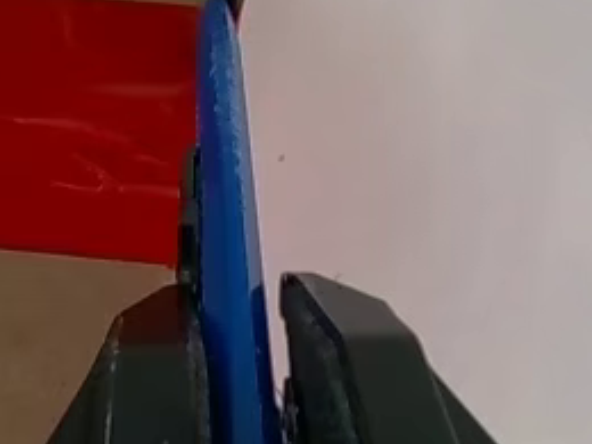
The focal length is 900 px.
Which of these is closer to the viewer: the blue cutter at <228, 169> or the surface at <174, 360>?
The surface at <174, 360>
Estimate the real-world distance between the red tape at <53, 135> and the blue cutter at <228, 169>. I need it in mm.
43 mm
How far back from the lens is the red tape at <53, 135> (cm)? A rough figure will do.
13 cm
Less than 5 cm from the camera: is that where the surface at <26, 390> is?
No
